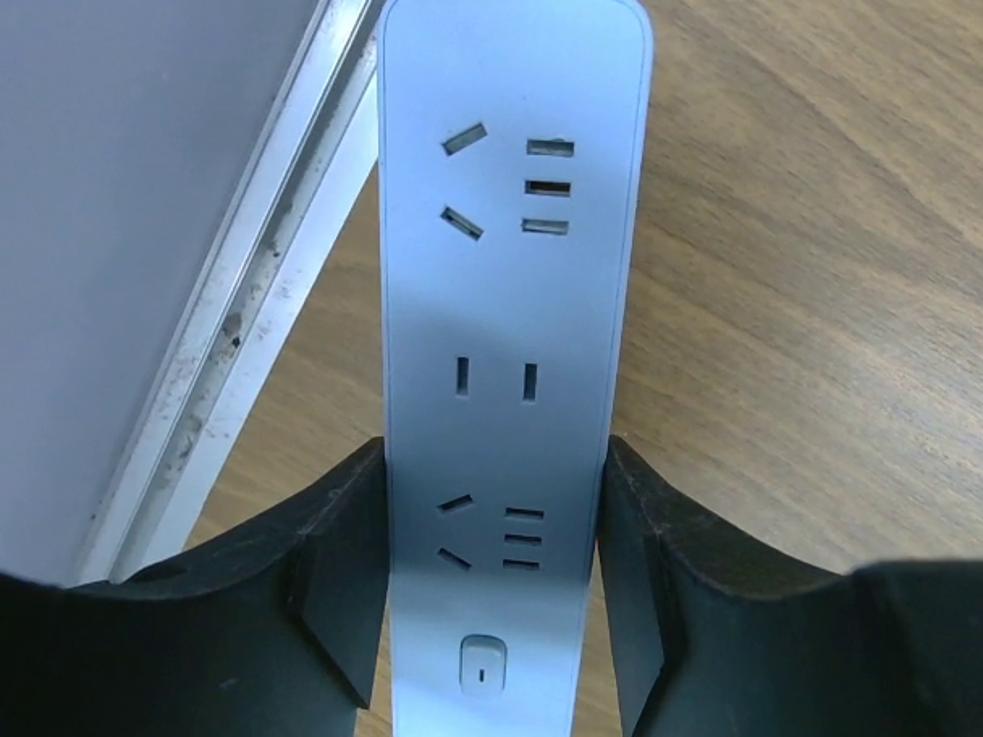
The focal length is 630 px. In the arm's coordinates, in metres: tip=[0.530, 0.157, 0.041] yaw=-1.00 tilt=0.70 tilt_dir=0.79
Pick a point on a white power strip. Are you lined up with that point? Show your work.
White power strip: pixel (511, 338)
Spot straight below the gripper: (497, 446)
Error right in the picture: about 0.009 m
Error up in the picture: about 0.030 m
Picture right, in the arm's axes = (cos(yaw), sin(yaw)) = (cos(-1.00), sin(-1.00)) = (0.540, -0.841)
Picture up, in the arm's axes = (-sin(yaw), cos(yaw)) = (0.841, 0.540)
Move = error right * picture right + error up * picture up = 0.009 * (0.540, -0.841) + 0.030 * (0.841, 0.540) = (0.030, 0.009) m
New position = tip + move = (0.530, 0.157) + (0.030, 0.009) = (0.560, 0.166) m
Distance to move = sqrt(0.030^2 + 0.009^2) = 0.031 m
Lined up (within 0.02 m)? 0.031 >= 0.02, so no
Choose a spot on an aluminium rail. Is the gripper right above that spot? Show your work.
Aluminium rail: pixel (243, 354)
Spot straight below the gripper: (497, 446)
Error right in the picture: about -0.078 m
Error up in the picture: about 0.017 m
Picture right, in the arm's axes = (cos(yaw), sin(yaw)) = (cos(-1.00), sin(-1.00)) = (0.540, -0.841)
Picture up, in the arm's axes = (-sin(yaw), cos(yaw)) = (0.841, 0.540)
Move = error right * picture right + error up * picture up = -0.078 * (0.540, -0.841) + 0.017 * (0.841, 0.540) = (-0.028, 0.075) m
New position = tip + move = (0.530, 0.157) + (-0.028, 0.075) = (0.502, 0.232) m
Distance to move = sqrt((-0.028)^2 + 0.075^2) = 0.080 m
Lined up (within 0.02 m)? 0.080 >= 0.02, so no
